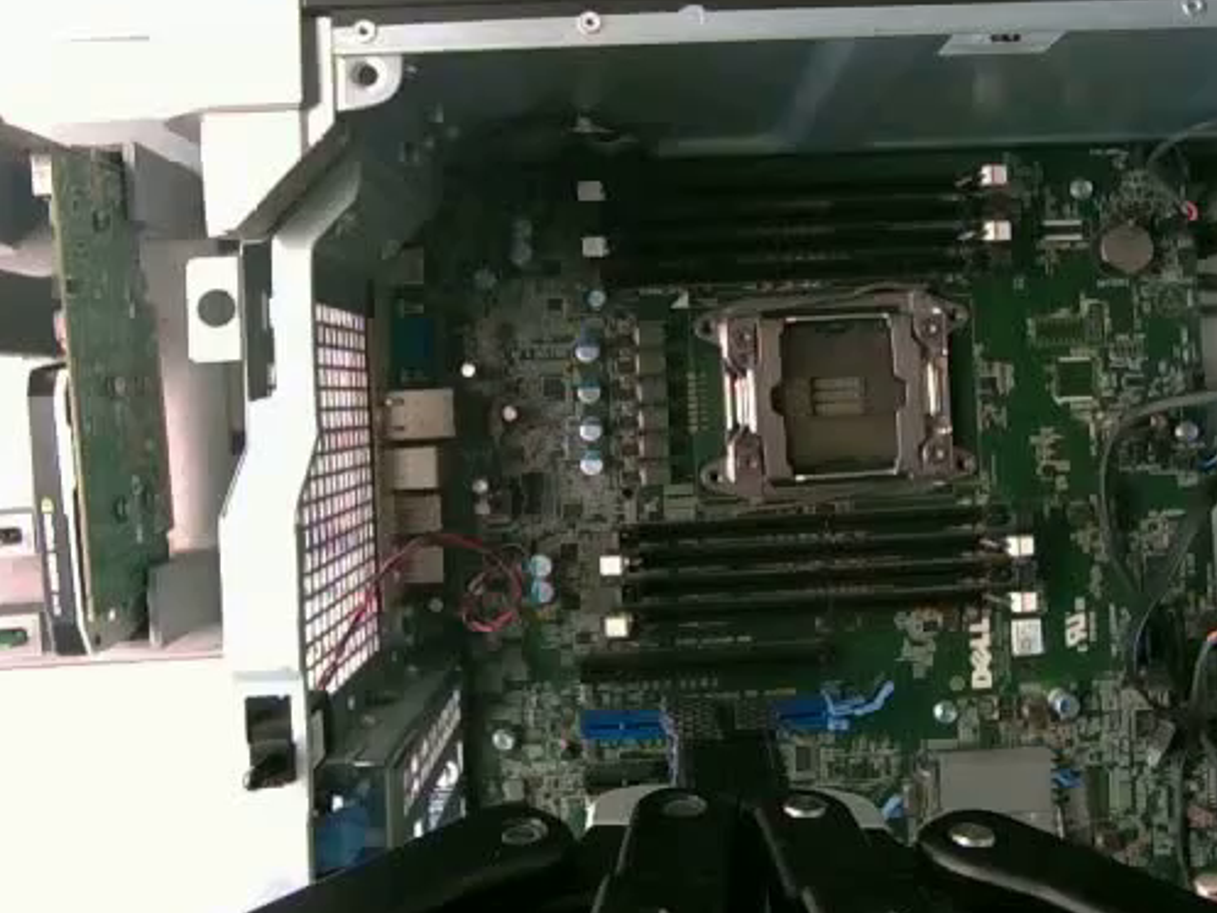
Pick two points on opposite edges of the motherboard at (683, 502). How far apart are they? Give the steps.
Physical span ~ 26.0 cm
Endpoints: (396, 498), (1096, 510)
Apparent span = sqrt((1096 - 396)**2 + (510 - 498)**2) = 700 px
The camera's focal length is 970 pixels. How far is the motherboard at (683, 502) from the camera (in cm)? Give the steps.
Distance from the camera = focal length * physical span / apparent span = 970 * 26.0 / 700 = 36.0 cm
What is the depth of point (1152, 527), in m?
0.364
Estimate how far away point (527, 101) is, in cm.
28.4
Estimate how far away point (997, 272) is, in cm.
36.7
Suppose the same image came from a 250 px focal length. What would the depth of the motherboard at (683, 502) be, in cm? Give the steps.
Distance from the camera = focal length * physical span / apparent span = 250 * 26.0 / 700 = 9.3 cm
